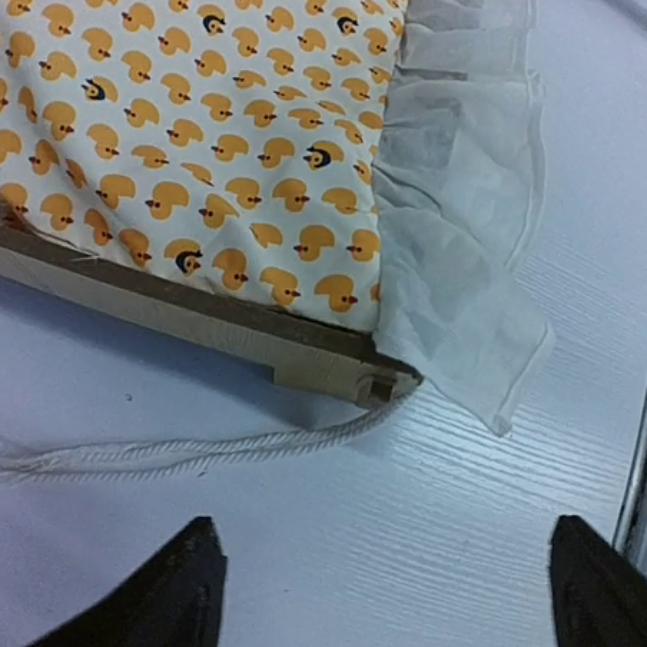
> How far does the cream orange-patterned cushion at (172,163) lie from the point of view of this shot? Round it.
Measured from the camera, the cream orange-patterned cushion is 8 in away.
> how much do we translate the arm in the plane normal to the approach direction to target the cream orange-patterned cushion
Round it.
The end effector points straight at the cream orange-patterned cushion after shifting 4 in left and 2 in up.
